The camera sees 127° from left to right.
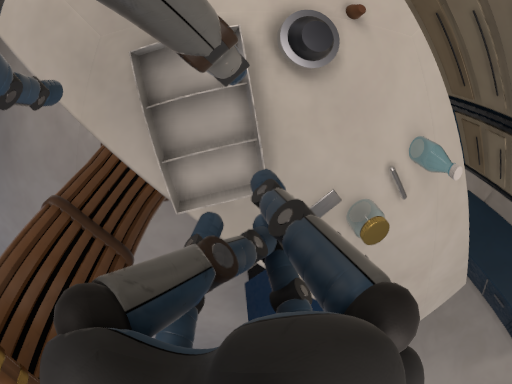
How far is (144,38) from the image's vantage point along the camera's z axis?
31.7 cm

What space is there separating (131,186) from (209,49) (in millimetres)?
892

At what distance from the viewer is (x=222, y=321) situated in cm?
243.5

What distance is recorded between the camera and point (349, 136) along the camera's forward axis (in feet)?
1.50

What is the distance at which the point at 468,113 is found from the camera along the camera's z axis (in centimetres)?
111.4

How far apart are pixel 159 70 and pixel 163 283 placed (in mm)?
388

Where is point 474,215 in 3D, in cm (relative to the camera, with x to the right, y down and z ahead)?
(236.9, 25.5, 168.9)

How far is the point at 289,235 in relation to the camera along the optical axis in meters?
0.09

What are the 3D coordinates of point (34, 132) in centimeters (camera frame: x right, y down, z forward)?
(-168.4, -45.2, 113.0)

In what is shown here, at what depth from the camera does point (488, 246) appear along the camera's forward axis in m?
1.40

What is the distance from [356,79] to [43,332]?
0.87 meters

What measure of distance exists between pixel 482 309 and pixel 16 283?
3437 millimetres

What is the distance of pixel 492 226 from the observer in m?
1.45

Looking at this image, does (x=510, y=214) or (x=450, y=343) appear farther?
(x=510, y=214)

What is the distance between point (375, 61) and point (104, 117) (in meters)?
0.56

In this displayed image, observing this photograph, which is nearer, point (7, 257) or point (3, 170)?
point (7, 257)

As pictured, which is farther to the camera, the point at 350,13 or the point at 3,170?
the point at 3,170

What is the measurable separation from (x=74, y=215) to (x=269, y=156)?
593 millimetres

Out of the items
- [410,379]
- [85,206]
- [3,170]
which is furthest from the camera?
[3,170]

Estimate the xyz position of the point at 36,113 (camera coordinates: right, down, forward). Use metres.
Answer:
(-1.610, -0.576, 1.069)

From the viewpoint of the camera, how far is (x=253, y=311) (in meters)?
1.57

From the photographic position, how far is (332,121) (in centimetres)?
43.9

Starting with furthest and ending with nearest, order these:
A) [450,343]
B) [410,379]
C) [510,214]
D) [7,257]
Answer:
[510,214], [450,343], [7,257], [410,379]
